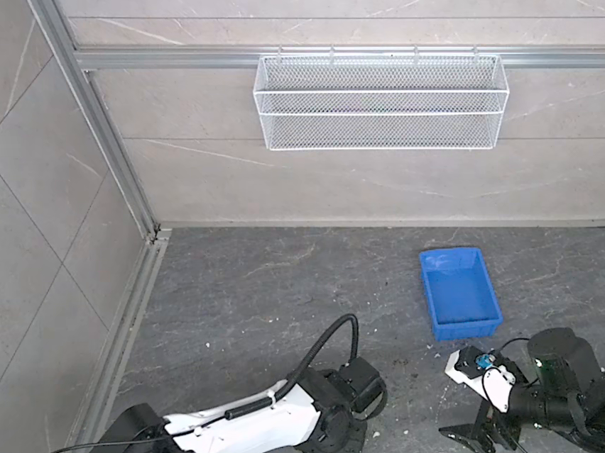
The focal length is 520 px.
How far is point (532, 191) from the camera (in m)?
1.202
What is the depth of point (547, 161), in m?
1.141
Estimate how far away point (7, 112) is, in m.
0.798
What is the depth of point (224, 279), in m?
1.134
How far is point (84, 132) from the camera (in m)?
1.018
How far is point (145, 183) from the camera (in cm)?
119.0
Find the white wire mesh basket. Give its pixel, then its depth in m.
(456, 105), 0.905 m
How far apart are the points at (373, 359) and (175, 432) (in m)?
0.561
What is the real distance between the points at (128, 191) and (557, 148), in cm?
94.4
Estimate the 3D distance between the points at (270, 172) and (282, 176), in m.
0.027
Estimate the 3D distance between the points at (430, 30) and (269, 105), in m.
0.315
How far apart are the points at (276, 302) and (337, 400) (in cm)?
50.2
